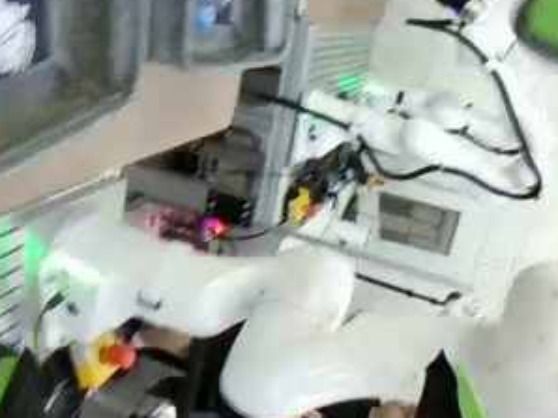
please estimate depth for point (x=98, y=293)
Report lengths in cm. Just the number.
88
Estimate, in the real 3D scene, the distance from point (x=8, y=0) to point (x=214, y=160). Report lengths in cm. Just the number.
169
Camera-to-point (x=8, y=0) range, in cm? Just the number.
47
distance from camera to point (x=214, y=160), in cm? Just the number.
216
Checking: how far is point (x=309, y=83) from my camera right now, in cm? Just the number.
201
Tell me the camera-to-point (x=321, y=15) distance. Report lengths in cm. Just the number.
189
